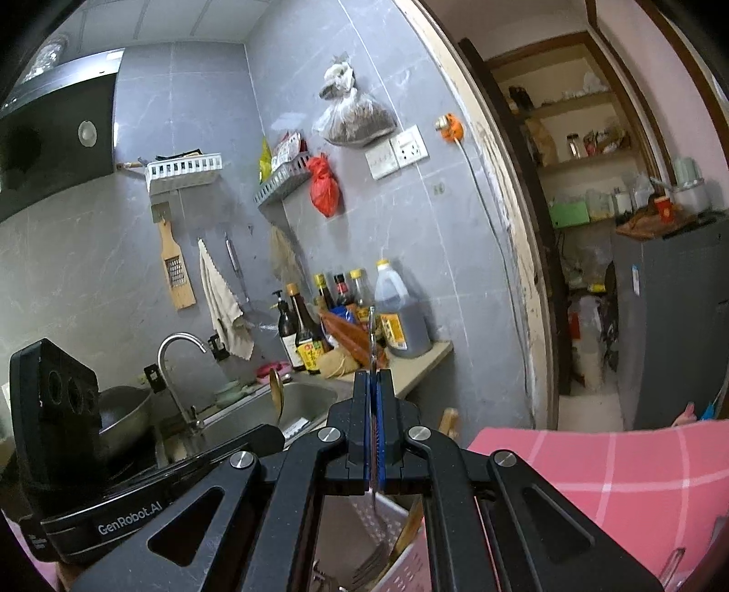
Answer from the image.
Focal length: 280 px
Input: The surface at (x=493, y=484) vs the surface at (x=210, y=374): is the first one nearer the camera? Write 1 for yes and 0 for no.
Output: 1
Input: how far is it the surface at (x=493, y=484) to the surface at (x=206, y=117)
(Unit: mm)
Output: Going straight from the surface at (x=493, y=484) to the surface at (x=206, y=117) covers 1231 millimetres.
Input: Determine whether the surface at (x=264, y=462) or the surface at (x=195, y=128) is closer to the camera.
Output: Between the surface at (x=264, y=462) and the surface at (x=195, y=128), the lens is nearest to the surface at (x=264, y=462).
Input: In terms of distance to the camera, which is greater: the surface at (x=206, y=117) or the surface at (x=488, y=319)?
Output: Of the surface at (x=206, y=117) and the surface at (x=488, y=319), the one with the larger depth is the surface at (x=206, y=117).
